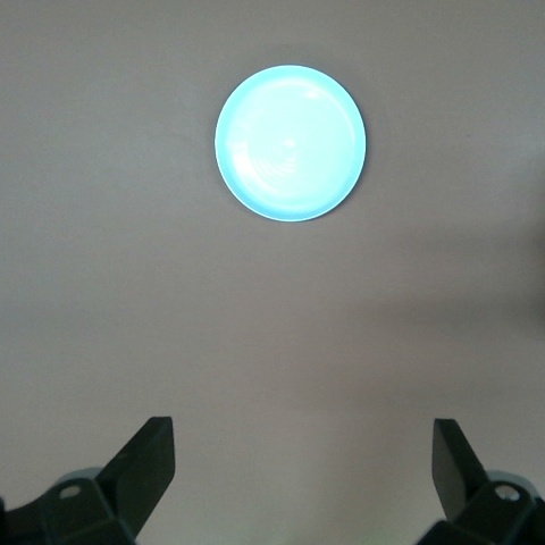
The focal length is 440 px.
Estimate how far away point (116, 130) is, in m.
0.557
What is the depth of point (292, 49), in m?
0.535
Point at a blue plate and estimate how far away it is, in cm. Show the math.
Location: (290, 127)
Edge pixels: (290, 66), (290, 220)
Span in pixels = 220 - 66 = 154 px
Real span ~ 18.4 cm
Depth = focal length * real span / span in pixels = 440 * 18.4 / 154 = 52.6 cm
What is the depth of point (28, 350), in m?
0.617
